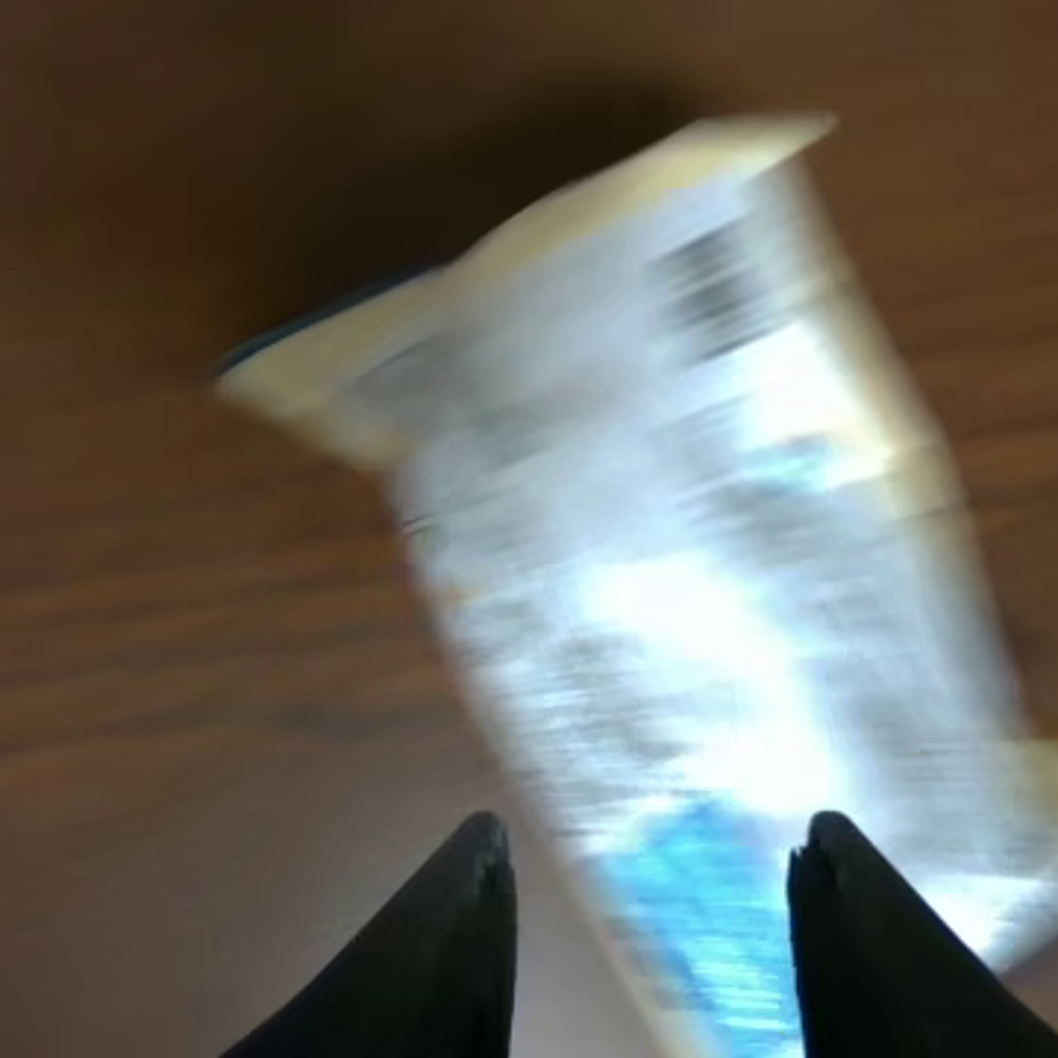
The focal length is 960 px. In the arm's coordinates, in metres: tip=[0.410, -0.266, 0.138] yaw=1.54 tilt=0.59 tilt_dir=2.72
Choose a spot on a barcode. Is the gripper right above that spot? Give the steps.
Barcode: pixel (718, 307)
Where the gripper would land: (493, 717)
Gap right in the picture ≈ 0.038 m
Gap up in the picture ≈ 0.088 m
Picture right, in the arm's axes = (cos(yaw), sin(yaw)) = (cos(1.54), sin(1.54)) = (0.031, 1.000)
Picture up, in the arm's axes = (-sin(yaw), cos(yaw)) = (-1.000, 0.031)
Move = gap right · picture right + gap up · picture up = 0.038 · (0.031, 1.000) + 0.088 · (-1.000, 0.031) = (-0.087, 0.041) m
Goal = tip + move = (0.410, -0.266) + (-0.087, 0.041) = (0.323, -0.225) m
Length of the move = √((-0.087)² + 0.041²) = 0.096 m
Lined up (within 0.02 m)? 0.096 ≥ 0.02, so no
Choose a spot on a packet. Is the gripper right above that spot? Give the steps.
Packet: pixel (621, 401)
Where the gripper would land: (493, 717)
Gap right in the picture ≈ 0.019 m
Gap up in the picture ≈ 0.069 m
Picture right, in the arm's axes = (cos(yaw), sin(yaw)) = (cos(1.54), sin(1.54)) = (0.031, 1.000)
Picture up, in the arm's axes = (-sin(yaw), cos(yaw)) = (-1.000, 0.031)
Move = gap right · picture right + gap up · picture up = 0.019 · (0.031, 1.000) + 0.069 · (-1.000, 0.031) = (-0.068, 0.021) m
Goal = tip + move = (0.410, -0.266) + (-0.068, 0.021) = (0.342, -0.245) m
Length of the move = √((-0.068)² + 0.021²) = 0.071 m
Lined up (within 0.02 m)? 0.071 ≥ 0.02, so no
